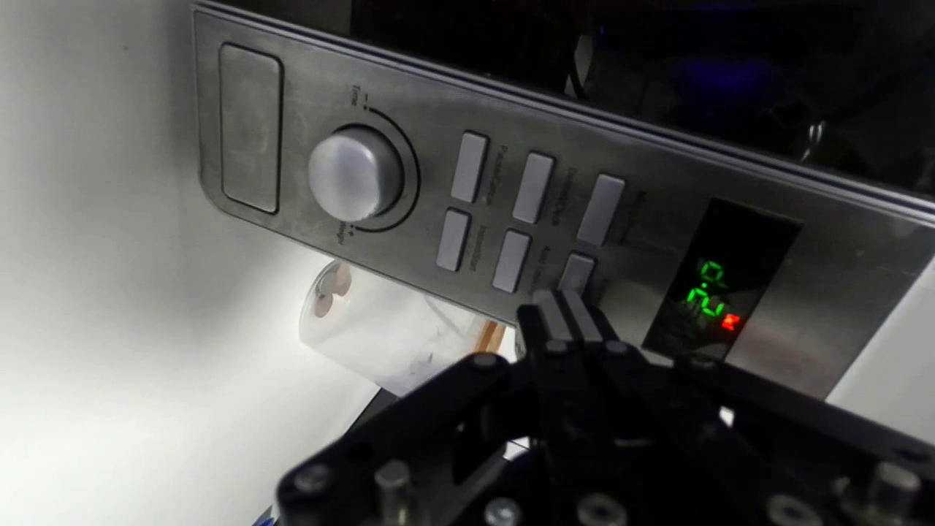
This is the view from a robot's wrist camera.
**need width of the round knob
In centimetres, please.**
3.4 cm

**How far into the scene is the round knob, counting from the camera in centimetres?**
18.4 cm

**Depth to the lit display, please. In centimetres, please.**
16.4 cm

